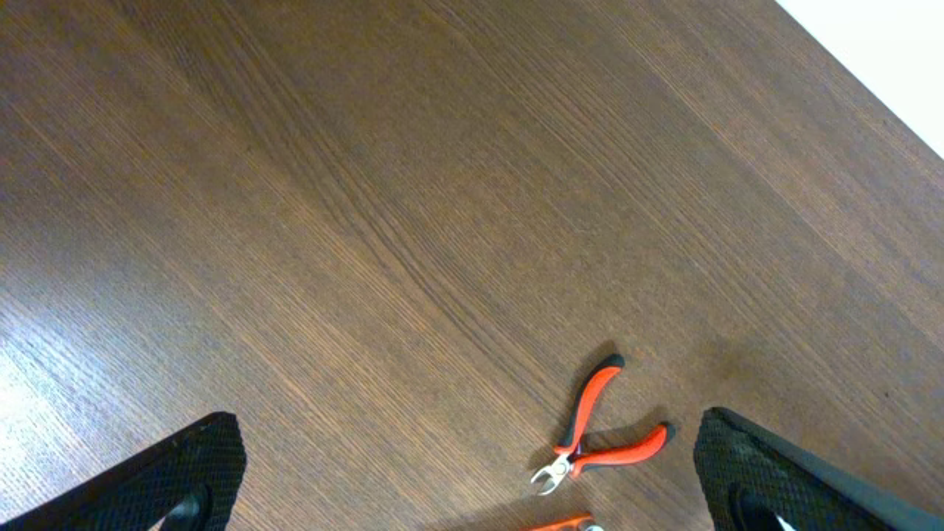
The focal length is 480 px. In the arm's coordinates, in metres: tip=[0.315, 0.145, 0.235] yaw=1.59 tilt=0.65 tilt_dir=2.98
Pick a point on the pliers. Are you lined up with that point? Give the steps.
Pliers: at (575, 462)
Going straight down, the gripper lands at: (422, 377)
Error right in the image ≈ 0.108 m
Error up in the image ≈ -0.057 m
Image right, in the arm's axes = (cos(yaw), sin(yaw)) = (cos(1.59), sin(1.59)) = (-0.019, 1.000)
Image up, in the arm's axes = (-sin(yaw), cos(yaw)) = (-1.000, -0.019)
Move = error right * image right + error up * image up = 0.108 * (-0.019, 1.000) + (-0.057) * (-1.000, -0.019) = (0.055, 0.109) m
Goal = tip + move = (0.315, 0.145) + (0.055, 0.109) = (0.370, 0.254) m
Length of the move = sqrt(0.055^2 + 0.109^2) = 0.122 m
Lined up (within 0.02 m)? 0.122 >= 0.02, so no
